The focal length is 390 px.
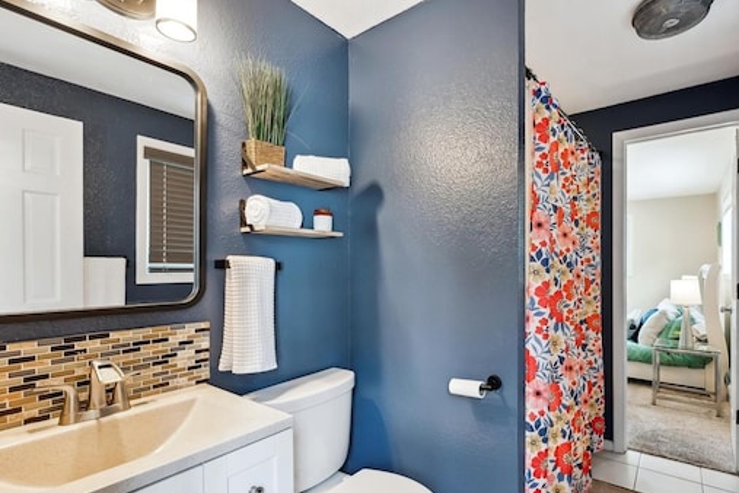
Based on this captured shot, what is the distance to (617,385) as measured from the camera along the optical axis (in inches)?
98.2

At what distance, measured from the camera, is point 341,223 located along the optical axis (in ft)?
6.15

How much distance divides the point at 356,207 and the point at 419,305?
564 mm

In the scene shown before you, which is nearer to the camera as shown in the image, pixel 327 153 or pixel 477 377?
pixel 477 377

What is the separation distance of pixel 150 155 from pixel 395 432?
140 centimetres

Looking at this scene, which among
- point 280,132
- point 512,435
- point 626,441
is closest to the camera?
point 512,435

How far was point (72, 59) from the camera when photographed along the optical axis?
3.85 feet

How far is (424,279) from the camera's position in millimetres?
1615

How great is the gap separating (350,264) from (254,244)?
505 mm

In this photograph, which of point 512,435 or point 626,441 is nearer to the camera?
point 512,435

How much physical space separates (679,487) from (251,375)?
2466 millimetres

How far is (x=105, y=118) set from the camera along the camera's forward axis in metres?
1.22

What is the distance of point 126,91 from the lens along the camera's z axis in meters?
1.27

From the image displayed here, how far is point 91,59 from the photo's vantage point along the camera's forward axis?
1.21 metres

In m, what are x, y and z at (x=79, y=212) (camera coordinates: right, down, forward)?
(-0.80, -0.09, 1.16)

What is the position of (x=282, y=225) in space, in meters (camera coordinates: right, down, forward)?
(-0.32, -0.08, 1.50)

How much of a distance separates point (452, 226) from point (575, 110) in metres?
1.91

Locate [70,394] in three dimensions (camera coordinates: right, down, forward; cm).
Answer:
(-77, 39, 106)

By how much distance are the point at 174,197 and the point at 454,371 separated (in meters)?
1.18

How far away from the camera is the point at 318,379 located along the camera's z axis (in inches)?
63.4

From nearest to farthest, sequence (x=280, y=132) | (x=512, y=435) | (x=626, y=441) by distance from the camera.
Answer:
(x=512, y=435) < (x=280, y=132) < (x=626, y=441)

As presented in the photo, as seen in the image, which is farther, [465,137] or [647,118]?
[647,118]

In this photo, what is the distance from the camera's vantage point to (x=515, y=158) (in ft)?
4.54
